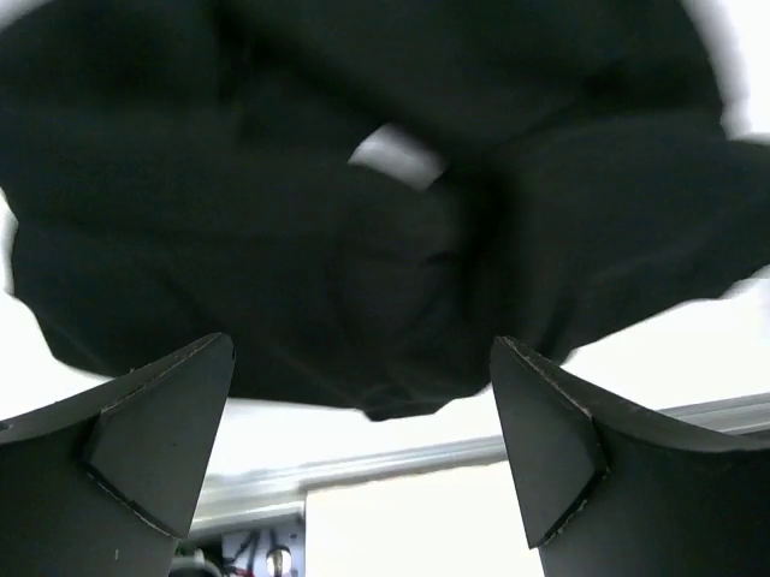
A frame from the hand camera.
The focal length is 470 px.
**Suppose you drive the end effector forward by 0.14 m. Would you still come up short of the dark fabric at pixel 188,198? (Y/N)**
N.

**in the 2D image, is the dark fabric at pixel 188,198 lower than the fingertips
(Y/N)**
N.

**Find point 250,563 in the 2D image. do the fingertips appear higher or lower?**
Higher.

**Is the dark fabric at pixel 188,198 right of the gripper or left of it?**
Left.

